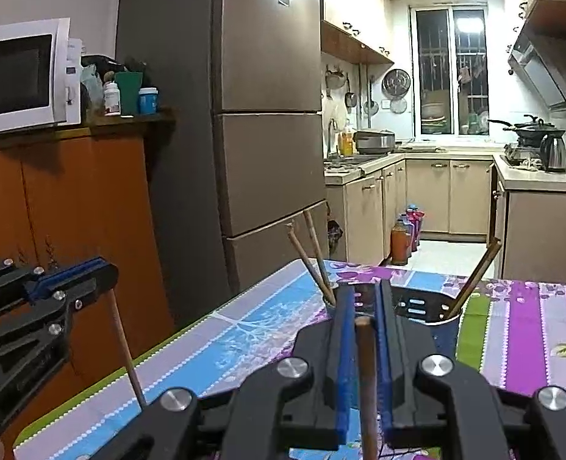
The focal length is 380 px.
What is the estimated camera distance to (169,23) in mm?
1042

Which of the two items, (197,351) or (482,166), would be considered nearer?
(197,351)

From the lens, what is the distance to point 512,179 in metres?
1.487

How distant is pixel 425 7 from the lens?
3.013 meters

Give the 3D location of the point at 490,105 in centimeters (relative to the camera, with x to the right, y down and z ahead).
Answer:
(193.7, -118.9, 302.2)

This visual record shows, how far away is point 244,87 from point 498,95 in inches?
116.53

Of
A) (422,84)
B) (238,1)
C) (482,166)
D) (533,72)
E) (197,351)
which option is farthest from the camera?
(422,84)

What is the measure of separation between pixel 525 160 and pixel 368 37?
1.521 metres

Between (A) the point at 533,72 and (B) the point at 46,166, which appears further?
(A) the point at 533,72

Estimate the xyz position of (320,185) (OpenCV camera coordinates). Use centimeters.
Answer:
(14.6, -17.3, 145.7)

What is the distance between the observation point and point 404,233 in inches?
107.30

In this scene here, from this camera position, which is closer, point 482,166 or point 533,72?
point 533,72

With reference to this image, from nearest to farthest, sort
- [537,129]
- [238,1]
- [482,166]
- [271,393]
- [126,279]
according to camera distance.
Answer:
[271,393] < [238,1] < [126,279] < [537,129] < [482,166]

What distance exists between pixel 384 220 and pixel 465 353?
214.2 centimetres

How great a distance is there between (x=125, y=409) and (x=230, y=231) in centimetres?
68.2

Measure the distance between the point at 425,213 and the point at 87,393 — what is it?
10.121ft

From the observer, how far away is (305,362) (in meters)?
0.083

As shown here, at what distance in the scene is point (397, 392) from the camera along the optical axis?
0.073m

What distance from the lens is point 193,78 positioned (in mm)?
1024

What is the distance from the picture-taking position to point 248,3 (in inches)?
38.40

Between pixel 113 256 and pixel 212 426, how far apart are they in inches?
41.38

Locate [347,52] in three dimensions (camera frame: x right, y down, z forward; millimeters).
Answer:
(468, -1417, 2715)

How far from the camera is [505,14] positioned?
2529 mm
